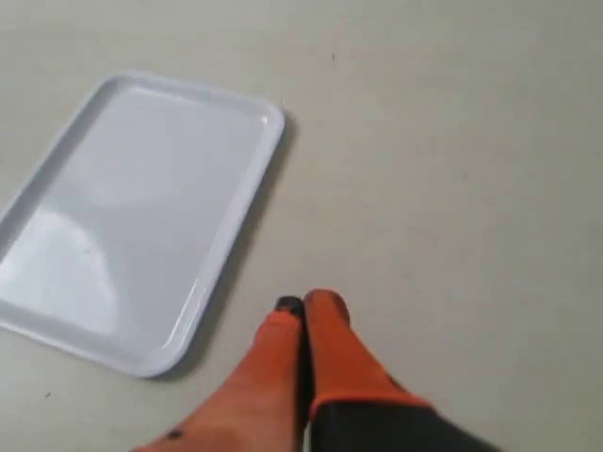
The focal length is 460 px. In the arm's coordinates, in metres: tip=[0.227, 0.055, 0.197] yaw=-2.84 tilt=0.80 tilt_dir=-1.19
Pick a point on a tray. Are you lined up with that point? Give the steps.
Tray: at (118, 233)
Going straight down, the gripper lands at: (317, 393)
Offset right in the image: about -0.166 m
Offset up in the image: about 0.124 m
Image right, in the arm's axes = (cos(yaw), sin(yaw)) = (cos(-2.84), sin(-2.84)) = (-0.955, -0.297)
Image up, in the arm's axes = (-sin(yaw), cos(yaw)) = (0.297, -0.955)
Move = offset right * image right + offset up * image up = -0.166 * (-0.955, -0.297) + 0.124 * (0.297, -0.955) = (0.195, -0.069) m
Goal = tip + move = (0.227, 0.055) + (0.195, -0.069) = (0.422, -0.014) m
Distance to move = sqrt(0.195^2 + (-0.069)^2) = 0.207 m
Lined up (within 0.02 m)? 0.207 >= 0.02, so no
